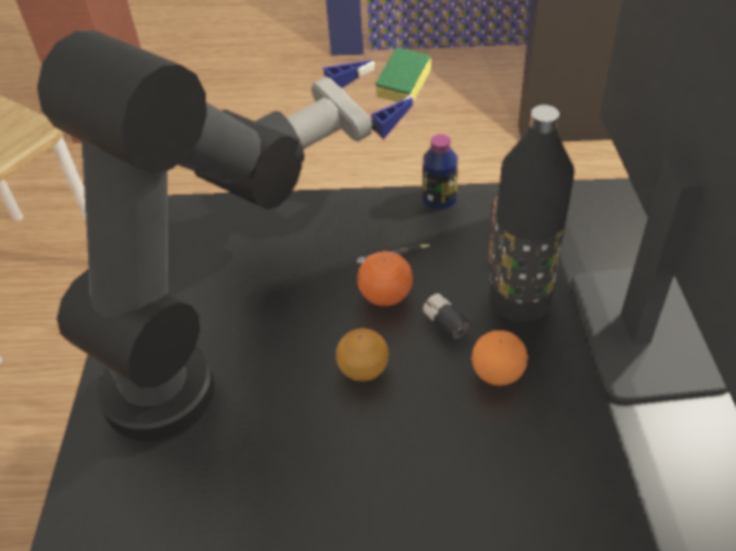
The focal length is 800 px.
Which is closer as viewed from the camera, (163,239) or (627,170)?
(163,239)

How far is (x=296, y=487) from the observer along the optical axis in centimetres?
92.9

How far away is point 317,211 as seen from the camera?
125.7cm

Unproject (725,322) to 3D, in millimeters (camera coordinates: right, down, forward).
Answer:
(375, 49, 816)

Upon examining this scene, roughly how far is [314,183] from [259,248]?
1.227 m

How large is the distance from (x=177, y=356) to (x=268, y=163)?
29.5cm

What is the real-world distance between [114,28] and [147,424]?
1.846 meters

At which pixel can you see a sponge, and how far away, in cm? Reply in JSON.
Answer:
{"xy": [402, 74], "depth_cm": 118.7}

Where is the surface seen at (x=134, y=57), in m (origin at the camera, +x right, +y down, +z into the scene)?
(-0.213, -0.200, 0.744)

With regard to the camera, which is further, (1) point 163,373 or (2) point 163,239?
(1) point 163,373

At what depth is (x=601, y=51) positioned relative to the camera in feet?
7.404

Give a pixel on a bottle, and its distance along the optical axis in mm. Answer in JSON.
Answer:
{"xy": [439, 174], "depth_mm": 1195}

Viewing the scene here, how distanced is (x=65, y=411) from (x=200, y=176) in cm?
100.6

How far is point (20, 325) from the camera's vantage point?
208.0 cm

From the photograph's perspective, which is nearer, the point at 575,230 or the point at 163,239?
the point at 163,239

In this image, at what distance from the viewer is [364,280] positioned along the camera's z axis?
1.079 metres

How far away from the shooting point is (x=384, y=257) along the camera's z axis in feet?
3.514

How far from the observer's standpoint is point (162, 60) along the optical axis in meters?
0.749

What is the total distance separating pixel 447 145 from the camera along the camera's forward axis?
1.174 m

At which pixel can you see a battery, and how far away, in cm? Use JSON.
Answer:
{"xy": [447, 316], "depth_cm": 105.4}
